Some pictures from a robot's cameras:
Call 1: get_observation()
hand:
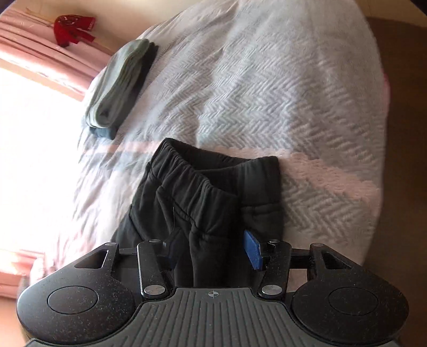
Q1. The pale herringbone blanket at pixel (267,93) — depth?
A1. The range from the camera to the pale herringbone blanket at pixel (267,93) is 182 mm.

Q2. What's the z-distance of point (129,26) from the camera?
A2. The image puts point (129,26) at a depth of 1419 mm.

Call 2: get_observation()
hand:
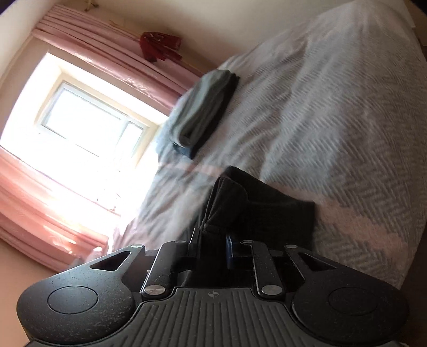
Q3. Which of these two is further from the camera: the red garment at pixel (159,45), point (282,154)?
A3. Looking at the red garment at pixel (159,45) and point (282,154), the one further back is the red garment at pixel (159,45).

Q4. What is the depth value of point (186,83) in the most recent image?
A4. Relative to the camera, point (186,83) in the most recent image sits at a depth of 1954 mm.

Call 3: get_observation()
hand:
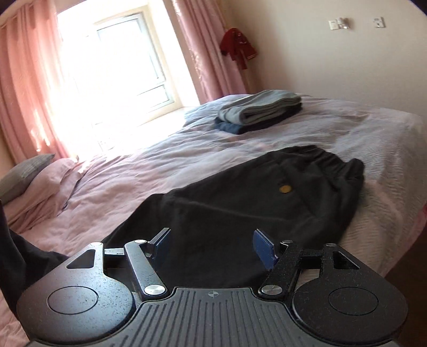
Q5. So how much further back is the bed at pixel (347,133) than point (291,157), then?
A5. Compared with point (291,157), the bed at pixel (347,133) is farther from the lens by 90 mm.

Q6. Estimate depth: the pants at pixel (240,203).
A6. The pants at pixel (240,203) have a depth from the camera of 286 mm.

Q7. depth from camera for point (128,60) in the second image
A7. The depth at point (128,60) in the second image is 1667 mm.

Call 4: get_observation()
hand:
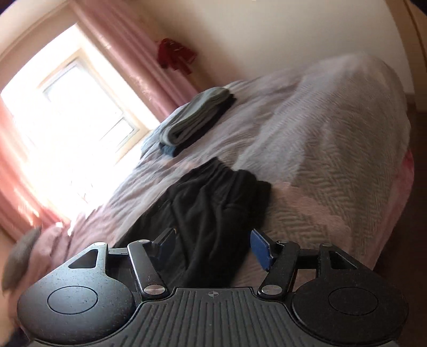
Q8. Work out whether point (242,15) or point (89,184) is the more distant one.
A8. Ranking point (242,15) and point (89,184) by depth, the farther comes out as point (89,184).

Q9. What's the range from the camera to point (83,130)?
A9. Point (83,130) appears at a camera distance of 2301 mm.

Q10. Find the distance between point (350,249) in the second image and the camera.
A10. The distance from the camera to point (350,249) in the second image comes out to 126 mm.

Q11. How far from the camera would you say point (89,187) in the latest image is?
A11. Point (89,187) in the latest image has a depth from the camera of 2316 mm.

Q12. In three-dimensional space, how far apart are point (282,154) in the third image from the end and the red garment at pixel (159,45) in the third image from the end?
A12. The 3D distance between point (282,154) in the third image from the end and the red garment at pixel (159,45) in the third image from the end comes to 2109 mm.

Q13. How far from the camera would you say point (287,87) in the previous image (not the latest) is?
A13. The distance between the lens and point (287,87) in the previous image (not the latest) is 1915 mm.

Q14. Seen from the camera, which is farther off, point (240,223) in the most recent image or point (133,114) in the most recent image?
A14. Out of point (240,223) in the most recent image and point (133,114) in the most recent image, the one further from the camera is point (133,114) in the most recent image.

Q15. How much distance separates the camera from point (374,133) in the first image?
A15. Relative to the camera, point (374,133) in the first image sits at a depth of 119 mm.

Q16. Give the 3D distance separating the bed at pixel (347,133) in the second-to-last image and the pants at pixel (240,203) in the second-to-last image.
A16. distance from the bed at pixel (347,133) in the second-to-last image to the pants at pixel (240,203) in the second-to-last image is roughly 353 mm

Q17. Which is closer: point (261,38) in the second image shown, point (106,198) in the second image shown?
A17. Checking point (261,38) in the second image shown against point (106,198) in the second image shown, the one with less depth is point (261,38) in the second image shown.

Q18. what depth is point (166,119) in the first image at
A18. The distance from the camera to point (166,119) in the first image is 307 mm.

